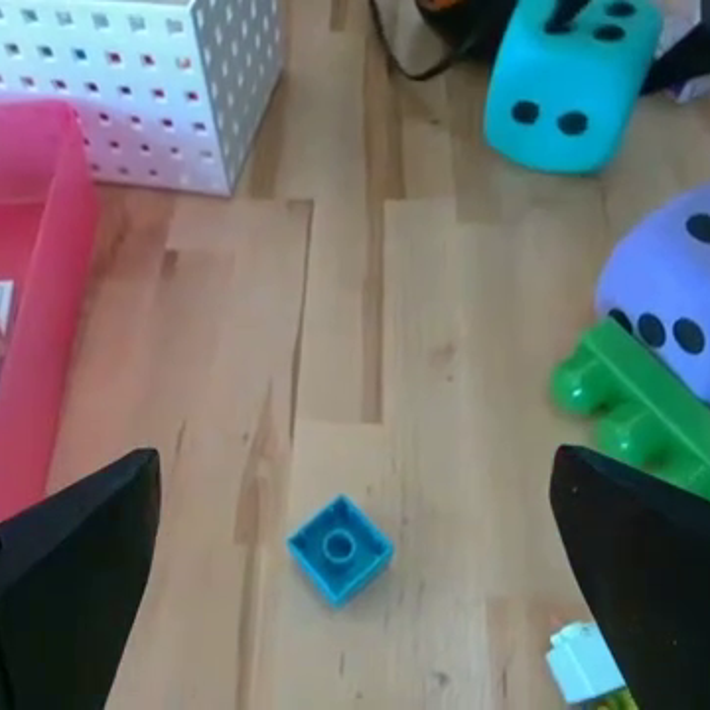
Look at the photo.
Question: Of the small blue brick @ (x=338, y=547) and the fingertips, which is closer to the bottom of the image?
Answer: The small blue brick @ (x=338, y=547).

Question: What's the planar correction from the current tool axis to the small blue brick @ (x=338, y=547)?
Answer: Right 4 mm; down 110 mm.

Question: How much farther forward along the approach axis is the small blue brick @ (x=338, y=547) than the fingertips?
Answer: About 129 mm.

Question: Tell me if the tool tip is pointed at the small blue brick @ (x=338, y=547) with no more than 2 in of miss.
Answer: No.

